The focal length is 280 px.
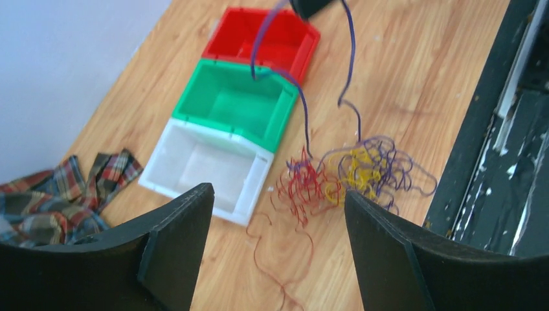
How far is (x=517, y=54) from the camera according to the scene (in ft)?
1.405

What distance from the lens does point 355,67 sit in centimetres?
49.6

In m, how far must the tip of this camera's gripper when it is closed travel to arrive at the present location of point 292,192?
0.302

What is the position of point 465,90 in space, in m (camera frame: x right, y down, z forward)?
(0.290, -0.106, 0.430)

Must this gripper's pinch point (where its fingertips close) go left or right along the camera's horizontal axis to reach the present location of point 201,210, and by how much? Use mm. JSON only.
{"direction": "left", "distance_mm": 33}

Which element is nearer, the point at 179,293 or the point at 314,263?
the point at 179,293

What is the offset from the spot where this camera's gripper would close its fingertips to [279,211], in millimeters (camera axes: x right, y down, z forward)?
(1, 66, 295)

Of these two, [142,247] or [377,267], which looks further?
[377,267]

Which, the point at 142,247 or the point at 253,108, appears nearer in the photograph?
the point at 142,247

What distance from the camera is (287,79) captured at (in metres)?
0.462

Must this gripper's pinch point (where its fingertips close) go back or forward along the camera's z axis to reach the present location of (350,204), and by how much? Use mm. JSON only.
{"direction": "back", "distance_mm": 20}

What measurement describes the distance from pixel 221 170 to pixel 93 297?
0.443m

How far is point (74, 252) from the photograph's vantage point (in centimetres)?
4.8

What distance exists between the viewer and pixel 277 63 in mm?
544

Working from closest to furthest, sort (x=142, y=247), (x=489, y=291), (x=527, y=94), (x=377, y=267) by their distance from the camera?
(x=489, y=291)
(x=142, y=247)
(x=377, y=267)
(x=527, y=94)

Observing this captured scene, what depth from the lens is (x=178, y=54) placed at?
24.77 inches

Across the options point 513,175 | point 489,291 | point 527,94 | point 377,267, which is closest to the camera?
point 489,291

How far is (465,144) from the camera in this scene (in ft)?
1.335

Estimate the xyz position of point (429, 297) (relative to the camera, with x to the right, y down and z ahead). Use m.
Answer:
(0.034, 0.031, 0.062)

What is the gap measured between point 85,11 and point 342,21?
20.18 inches

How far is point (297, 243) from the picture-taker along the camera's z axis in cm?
42.0

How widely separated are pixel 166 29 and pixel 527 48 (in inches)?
28.05

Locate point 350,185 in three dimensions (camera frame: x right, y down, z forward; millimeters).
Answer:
(108, 41, 426)

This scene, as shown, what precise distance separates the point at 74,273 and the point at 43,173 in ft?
2.342

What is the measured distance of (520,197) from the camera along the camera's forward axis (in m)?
0.361

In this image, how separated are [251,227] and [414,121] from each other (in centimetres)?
30.7

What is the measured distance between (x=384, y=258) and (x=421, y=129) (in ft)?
1.298
